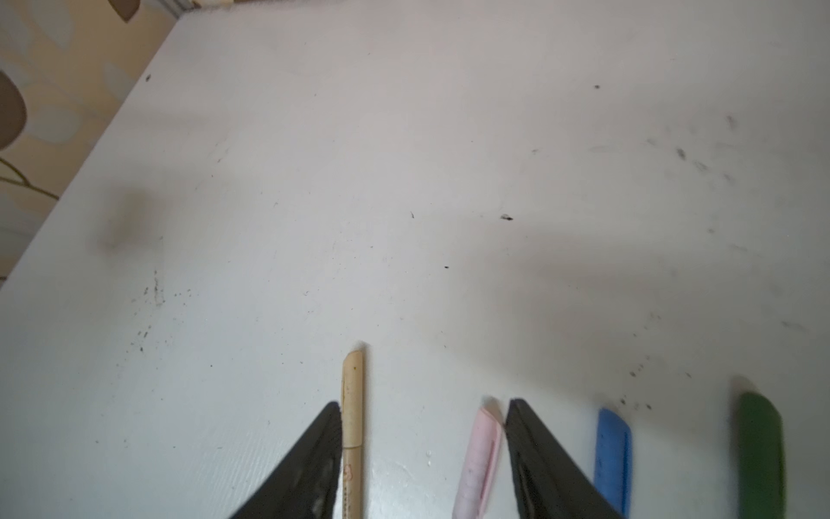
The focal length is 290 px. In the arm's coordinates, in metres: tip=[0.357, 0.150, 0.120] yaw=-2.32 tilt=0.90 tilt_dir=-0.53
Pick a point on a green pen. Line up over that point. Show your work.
Green pen: pixel (760, 453)
Going straight down, the gripper lands at: (466, 401)
Gap right in the picture ≈ 0.141 m
Gap up in the picture ≈ -0.020 m
Picture right, in the arm's axes = (cos(yaw), sin(yaw)) = (cos(-2.32), sin(-2.32)) = (-0.681, -0.732)
Picture up, in the arm's axes = (-sin(yaw), cos(yaw)) = (0.732, -0.681)
Move = gap right × picture right + gap up × picture up = 0.141 × (-0.681, -0.732) + (-0.020) × (0.732, -0.681) = (-0.111, -0.090) m
New position = tip + move = (0.357, 0.150) + (-0.111, -0.090) = (0.246, 0.060) m
Distance to move = √((-0.111)² + (-0.090)²) = 0.143 m
Lined up before the move (within 0.02 m)? 0.143 ≥ 0.02, so no
